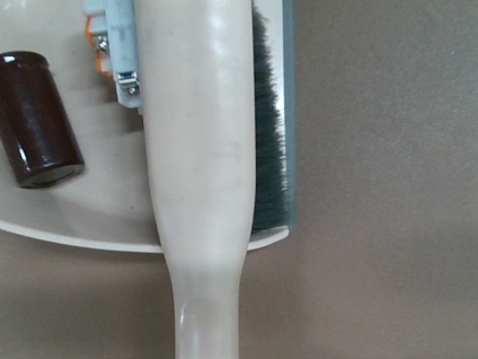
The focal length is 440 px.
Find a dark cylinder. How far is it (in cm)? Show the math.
Position in the image: (31, 120)
Edges: (5, 53), (55, 182)
Size in the image = √((55 − 5)² + (182 − 53)²) = 138 px
Actual size ≈ 5.4 cm
Depth = focal length × actual size ÷ size in the image = 440 × 5.4 ÷ 138 = 17.2 cm
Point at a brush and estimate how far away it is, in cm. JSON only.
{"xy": [200, 132], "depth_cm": 13.9}
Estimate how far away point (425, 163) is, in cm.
18.5
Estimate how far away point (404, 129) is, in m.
0.185
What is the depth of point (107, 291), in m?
0.205
